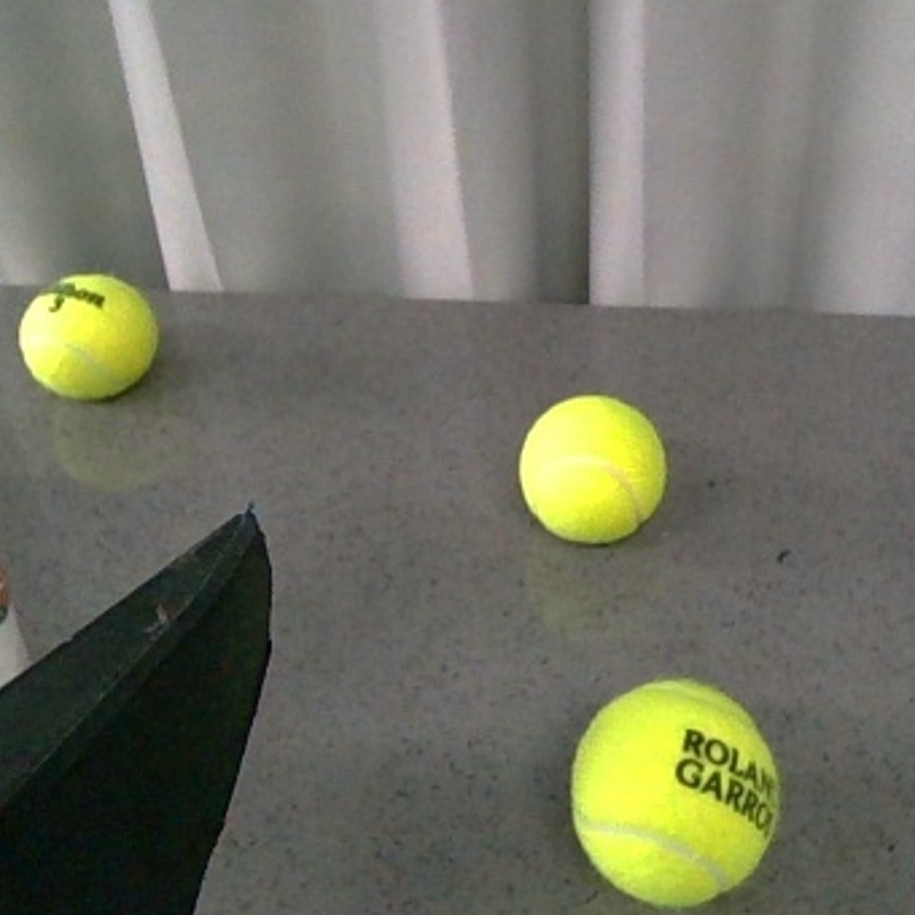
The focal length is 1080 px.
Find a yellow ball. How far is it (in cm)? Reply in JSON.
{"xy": [674, 784], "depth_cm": 32.6}
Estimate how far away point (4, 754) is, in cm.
6.8
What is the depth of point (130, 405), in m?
0.595
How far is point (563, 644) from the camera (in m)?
0.449
